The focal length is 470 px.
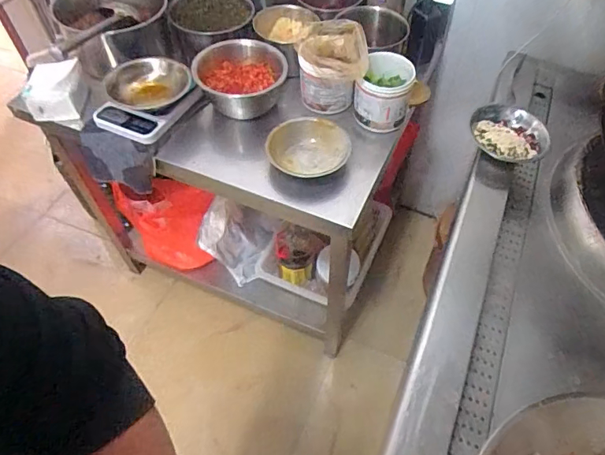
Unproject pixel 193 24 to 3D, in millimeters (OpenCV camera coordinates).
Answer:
(-270, -511, 1179)

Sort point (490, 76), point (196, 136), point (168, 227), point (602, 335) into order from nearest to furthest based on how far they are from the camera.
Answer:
point (602, 335)
point (196, 136)
point (490, 76)
point (168, 227)

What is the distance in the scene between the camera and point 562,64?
109.6cm

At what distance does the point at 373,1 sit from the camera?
1.131 m

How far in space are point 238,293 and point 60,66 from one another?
797mm

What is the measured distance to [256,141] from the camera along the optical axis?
1069 mm

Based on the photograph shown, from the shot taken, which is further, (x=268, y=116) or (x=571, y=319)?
(x=268, y=116)

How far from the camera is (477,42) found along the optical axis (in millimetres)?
1255

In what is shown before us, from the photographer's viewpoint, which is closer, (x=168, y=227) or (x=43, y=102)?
(x=43, y=102)

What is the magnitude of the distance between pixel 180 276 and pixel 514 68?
47.38 inches

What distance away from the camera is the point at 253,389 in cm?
148.0

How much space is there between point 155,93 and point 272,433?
3.265 ft

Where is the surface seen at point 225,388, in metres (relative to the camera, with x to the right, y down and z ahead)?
(-0.225, 0.479, 1.472)

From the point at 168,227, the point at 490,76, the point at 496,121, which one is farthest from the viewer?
the point at 168,227

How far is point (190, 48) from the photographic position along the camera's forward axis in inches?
42.87

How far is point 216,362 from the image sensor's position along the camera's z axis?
1.510 metres

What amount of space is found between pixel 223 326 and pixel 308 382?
32.7 cm

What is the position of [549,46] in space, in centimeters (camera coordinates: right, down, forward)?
(60.5, -44.5, 106.4)

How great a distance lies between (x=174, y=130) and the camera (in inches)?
40.99

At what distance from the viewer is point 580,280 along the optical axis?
0.827 metres

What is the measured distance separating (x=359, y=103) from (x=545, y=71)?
52.2 cm

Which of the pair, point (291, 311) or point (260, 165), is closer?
point (260, 165)

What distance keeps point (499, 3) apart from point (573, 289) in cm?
77.3
